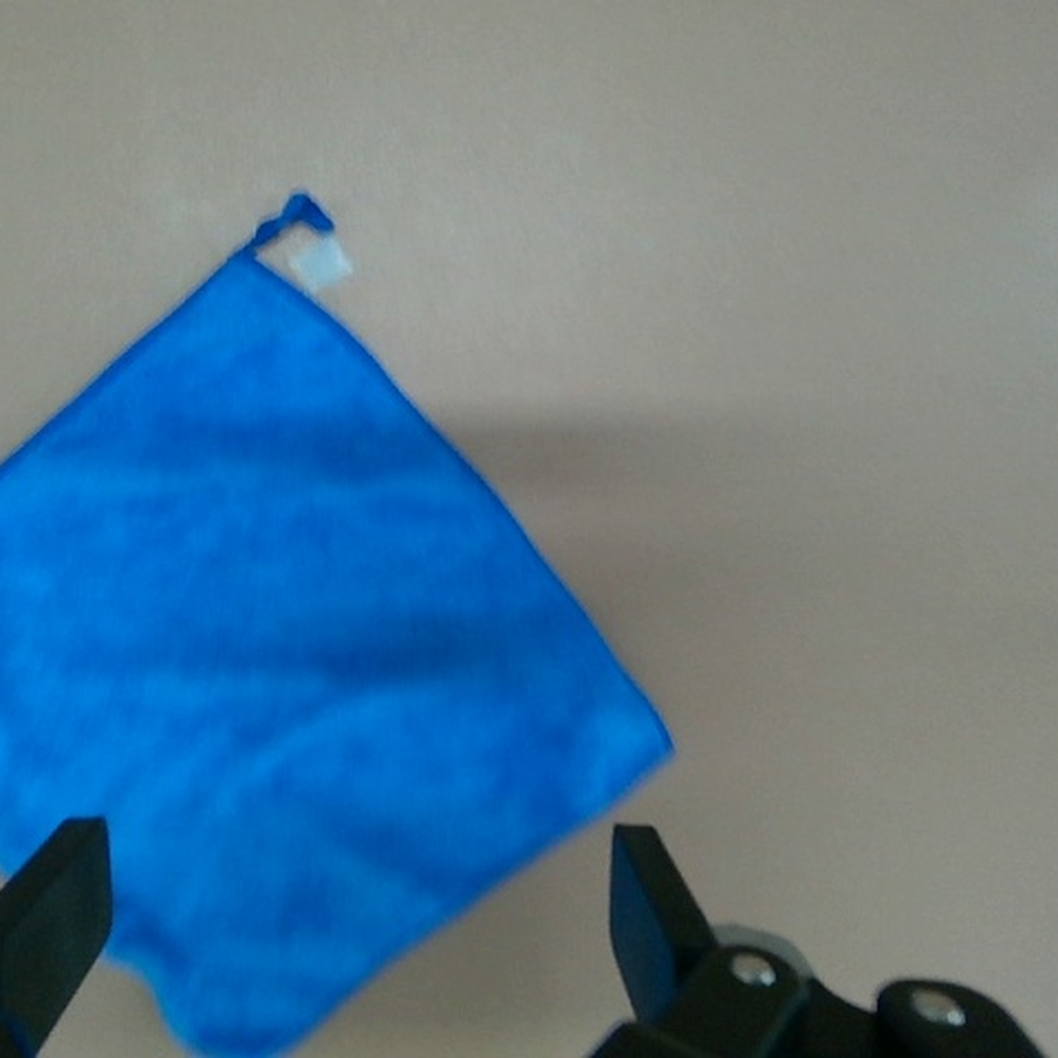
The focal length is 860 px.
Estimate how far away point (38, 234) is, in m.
0.346
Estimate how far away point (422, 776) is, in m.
0.391
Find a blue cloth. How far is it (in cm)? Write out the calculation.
Location: (234, 618)
Opposite edges: (42, 430), (472, 900)
Size in the image = sqrt((472 - 42)**2 + (900 - 430)**2) = 637 px
Actual size ~ 28.9 cm
Depth = focal length * actual size / size in the image = 860 * 28.9 / 637 = 39.0 cm
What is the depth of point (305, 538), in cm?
36.8
